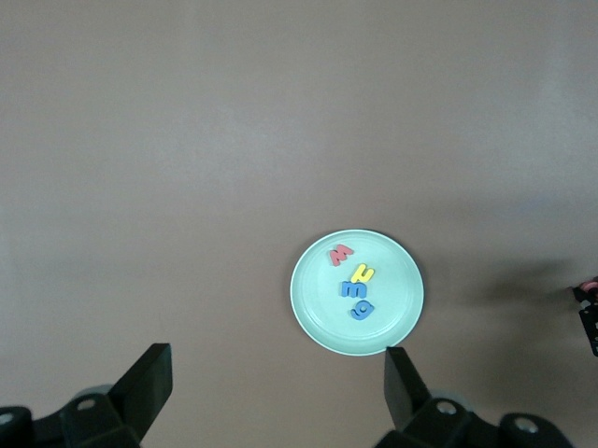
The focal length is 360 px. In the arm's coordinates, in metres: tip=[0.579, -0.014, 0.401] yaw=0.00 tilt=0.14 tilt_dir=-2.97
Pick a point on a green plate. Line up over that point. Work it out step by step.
Green plate: pixel (318, 312)
Going straight down, the gripper lands at: (331, 239)
Offset right in the picture: about -0.022 m
Offset up in the picture: about -0.119 m
Picture right, in the arm's axes = (cos(yaw), sin(yaw)) = (cos(0.00), sin(0.00)) = (1.000, 0.000)
Picture up, in the arm's axes = (-sin(yaw), cos(yaw)) = (0.000, 1.000)
Move = offset right * picture right + offset up * picture up = -0.022 * (1.000, 0.000) + (-0.119) * (0.000, 1.000) = (-0.022, -0.119) m
New position = tip + move = (0.579, -0.014) + (-0.022, -0.119) = (0.557, -0.133) m
Length of the move = sqrt((-0.022)^2 + (-0.119)^2) = 0.121 m
Lined up to begin with (within 0.02 m)? 0.121 >= 0.02, so no
